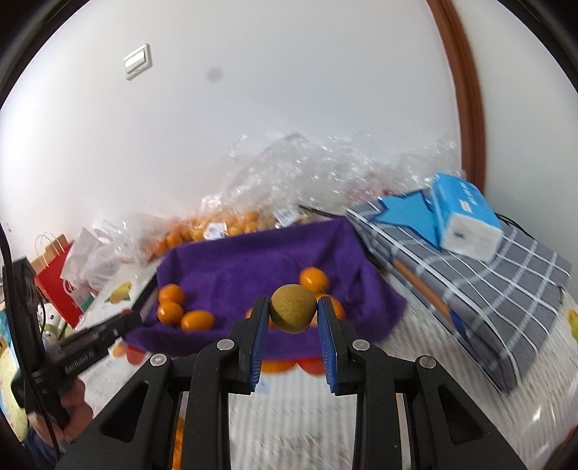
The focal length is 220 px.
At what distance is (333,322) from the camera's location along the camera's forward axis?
0.090m

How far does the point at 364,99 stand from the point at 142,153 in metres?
0.575

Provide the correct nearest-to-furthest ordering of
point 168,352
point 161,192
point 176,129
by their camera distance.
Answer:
1. point 168,352
2. point 176,129
3. point 161,192

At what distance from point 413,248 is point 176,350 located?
0.983 feet

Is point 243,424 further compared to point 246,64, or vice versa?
point 246,64

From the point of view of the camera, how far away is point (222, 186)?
0.493 m

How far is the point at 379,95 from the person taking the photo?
39.3 cm

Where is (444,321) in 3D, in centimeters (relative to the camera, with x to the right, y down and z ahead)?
(15.2, 7.6, 17.9)

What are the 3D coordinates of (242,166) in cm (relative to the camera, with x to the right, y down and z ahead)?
(-11.7, -18.2, 47.4)

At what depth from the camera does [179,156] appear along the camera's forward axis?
1.543 ft

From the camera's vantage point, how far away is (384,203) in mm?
335

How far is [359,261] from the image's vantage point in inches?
9.89

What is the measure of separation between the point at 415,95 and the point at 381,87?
0.091 meters

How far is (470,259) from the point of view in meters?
0.225

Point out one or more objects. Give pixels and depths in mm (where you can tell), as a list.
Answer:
- wall switch (138,62)
- round greenish-brown fruit (292,307): 110 mm
- red paper bag (58,275)
- blue tissue pack (465,217): 206 mm
- grey checked cloth (505,289)

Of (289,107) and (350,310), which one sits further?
(289,107)

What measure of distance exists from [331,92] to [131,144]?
53.4 cm

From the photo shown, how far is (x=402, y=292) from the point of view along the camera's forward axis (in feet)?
0.789
